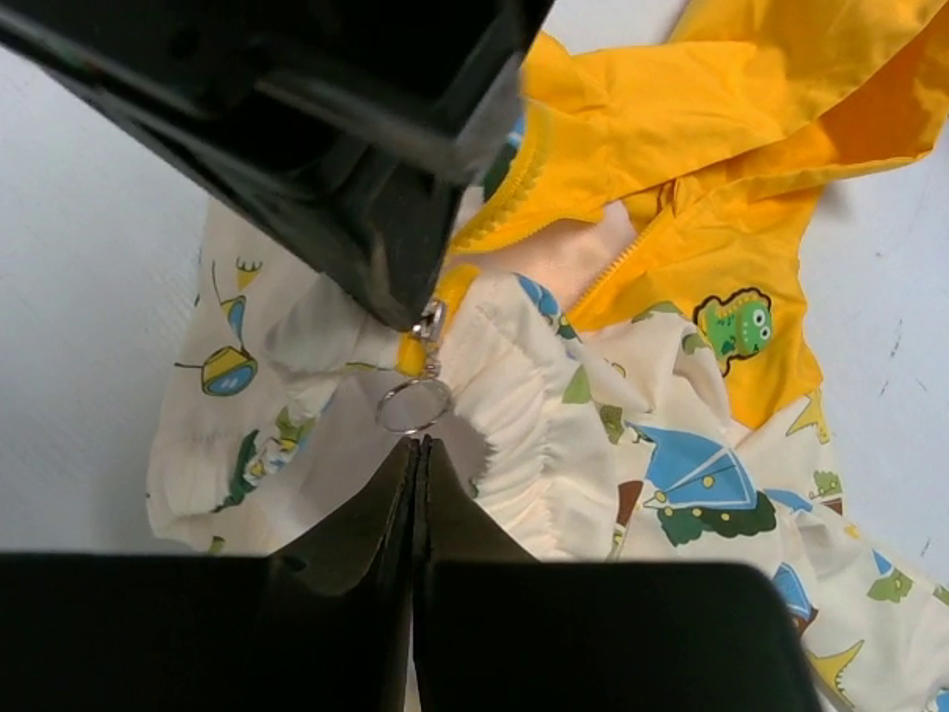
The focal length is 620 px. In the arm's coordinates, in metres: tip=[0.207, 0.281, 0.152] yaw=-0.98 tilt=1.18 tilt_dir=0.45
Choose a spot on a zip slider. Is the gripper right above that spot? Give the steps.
Zip slider: at (417, 403)
Where the gripper would land: (333, 500)
Error right in the image ≈ 0.002 m
Error up in the image ≈ 0.016 m
Image right, in the arm's axes = (cos(yaw), sin(yaw)) = (cos(-0.98), sin(-0.98)) = (0.557, -0.830)
Image up, in the arm's axes = (-sin(yaw), cos(yaw)) = (0.830, 0.557)
Move = error right × image right + error up × image up = 0.002 × (0.557, -0.830) + 0.016 × (0.830, 0.557) = (0.014, 0.007) m
Goal = tip + move = (0.207, 0.281) + (0.014, 0.007) = (0.221, 0.288) m
Distance to move = √(0.014² + 0.007²) = 0.016 m
Lined up (within 0.02 m)? 0.016 < 0.02, so yes
